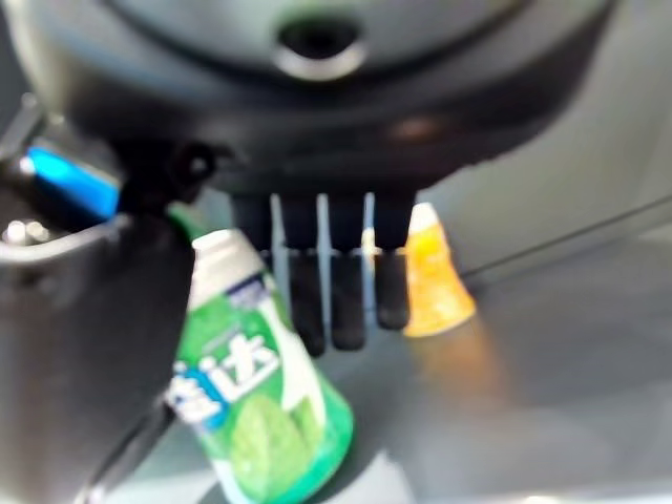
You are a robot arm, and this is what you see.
Prompt: distance camera pixel (119, 315)
Reply in plain English.
Response: The camera is 2.3 inches from pixel (119, 315).

Prompt: What distance is pixel (132, 379) from the camera at? Reply in plain English.
Response: Looks like 2.4 inches.

Prompt: nearer the camera? pixel (210, 236) or pixel (374, 457)
Reply in plain English.
Response: Closer: pixel (210, 236)

Prompt: checking depth order, pixel (408, 218) or pixel (500, 148) nearer the camera? Reply in plain English.
Response: Pixel (500, 148) is closer to the camera.

Prompt: camera to pixel (295, 390) distance pls
Reply in plain English.
Response: The depth is 3.4 inches.

Prompt: Quick check: how far is pixel (408, 218) from pixel (119, 315)? Reply in plain English.
Response: About 3.5 inches.

Prompt: Estimate the true distance between pixel (295, 390) and pixel (132, 379). Reply in plain English.
Response: 1.6 inches

Prompt: Tell me how far it is between pixel (210, 236) and pixel (500, 148). Reply in plain English.
Response: Around 2.7 inches.

